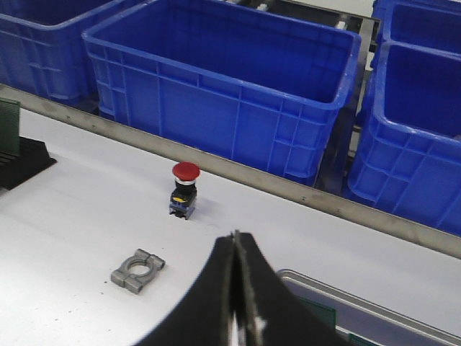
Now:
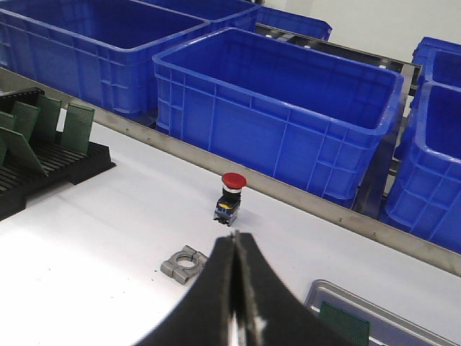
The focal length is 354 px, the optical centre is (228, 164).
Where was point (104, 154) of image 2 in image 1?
[41, 151]
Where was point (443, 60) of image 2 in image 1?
[401, 15]
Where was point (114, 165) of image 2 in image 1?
[55, 161]
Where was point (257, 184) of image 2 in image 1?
[215, 168]
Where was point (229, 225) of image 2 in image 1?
[187, 218]
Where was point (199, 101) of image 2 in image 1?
[143, 83]
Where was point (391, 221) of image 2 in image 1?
[354, 196]
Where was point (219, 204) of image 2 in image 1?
[173, 198]
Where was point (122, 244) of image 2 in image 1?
[65, 256]
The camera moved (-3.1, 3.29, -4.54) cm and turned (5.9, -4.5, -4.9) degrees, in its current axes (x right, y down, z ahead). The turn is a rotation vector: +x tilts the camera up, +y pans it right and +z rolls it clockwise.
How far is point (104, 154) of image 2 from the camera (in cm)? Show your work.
Match in image 1: (41, 151)
Lens distortion: small
Corrected for the turn = (41, 151) rotated by (-5.9, 4.5, 4.9) degrees = (75, 173)
Disparity in x = 75 - 104 = -29 px
Pixels from centre = 75 - 228 = -153 px
Depth = (focal length * move right - pixels from centre * move ahead) / disparity = (354 * (-3.1) - (-153) * (-4.54)) / (-29) = (-1097.4 - 694.62) / (-29) = -1792.02 / (-29) = 61.8 cm
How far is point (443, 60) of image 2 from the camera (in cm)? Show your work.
Match in image 1: (401, 15)
Lens distortion: small
Corrected for the turn = (401, 15) rotated by (-5.9, 4.5, 4.9) degrees = (441, 67)
Disparity in y = 67 - 60 = 7 px, too small to triangulate
Estimated depth ~ 98.2 cm
